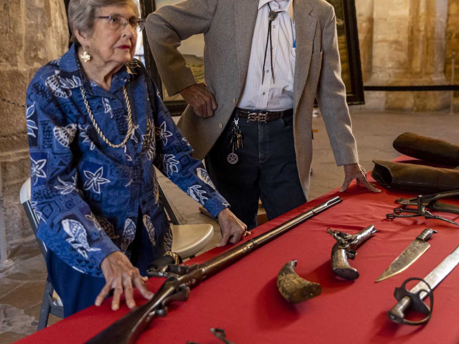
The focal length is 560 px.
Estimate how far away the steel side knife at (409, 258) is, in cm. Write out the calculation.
Edge pixels: (430, 228), (379, 282)
True size parallel to the image plane: about 20.3 cm
Size in pixels = sqrt((430 - 379)^2 + (282 - 228)^2) = 74 px
Distance from the camera = focal length * true size / size in pixels = 560 * 20.3 / 74 = 153.6 cm
